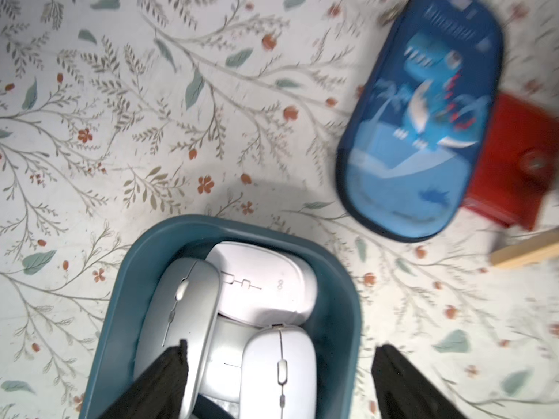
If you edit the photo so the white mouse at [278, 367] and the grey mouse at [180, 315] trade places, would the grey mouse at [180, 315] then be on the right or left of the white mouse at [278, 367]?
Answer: right
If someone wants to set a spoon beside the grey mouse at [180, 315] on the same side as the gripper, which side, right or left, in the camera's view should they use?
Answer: right
